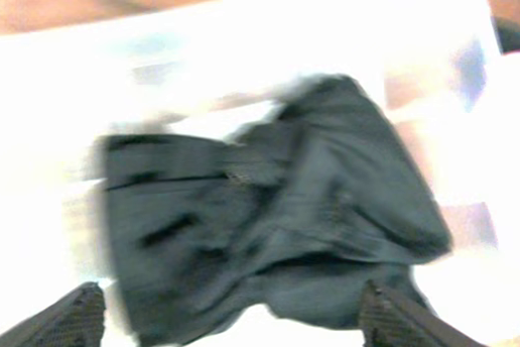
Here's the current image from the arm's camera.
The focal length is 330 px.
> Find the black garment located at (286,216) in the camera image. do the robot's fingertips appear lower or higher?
Lower.
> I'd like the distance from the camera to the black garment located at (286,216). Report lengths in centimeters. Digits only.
28.6
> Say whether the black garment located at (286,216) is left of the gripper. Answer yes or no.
No.
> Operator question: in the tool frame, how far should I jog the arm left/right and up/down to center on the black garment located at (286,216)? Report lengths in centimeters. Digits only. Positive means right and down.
5.4, 8.0
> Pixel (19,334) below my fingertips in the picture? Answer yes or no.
Yes.
